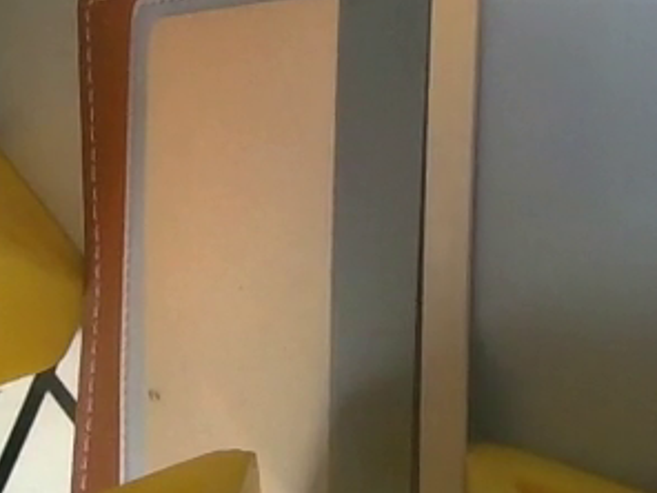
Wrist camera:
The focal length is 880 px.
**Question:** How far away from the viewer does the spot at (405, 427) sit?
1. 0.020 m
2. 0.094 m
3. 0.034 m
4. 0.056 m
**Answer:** 2

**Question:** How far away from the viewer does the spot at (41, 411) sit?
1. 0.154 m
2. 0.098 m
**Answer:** 1

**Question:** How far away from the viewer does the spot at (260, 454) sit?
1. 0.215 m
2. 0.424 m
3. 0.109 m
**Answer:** 3

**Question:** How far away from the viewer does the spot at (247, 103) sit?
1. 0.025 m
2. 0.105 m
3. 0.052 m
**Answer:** 2

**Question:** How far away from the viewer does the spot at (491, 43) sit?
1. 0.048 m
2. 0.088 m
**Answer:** 2

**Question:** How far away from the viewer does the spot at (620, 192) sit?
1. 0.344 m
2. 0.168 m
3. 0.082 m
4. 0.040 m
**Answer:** 3

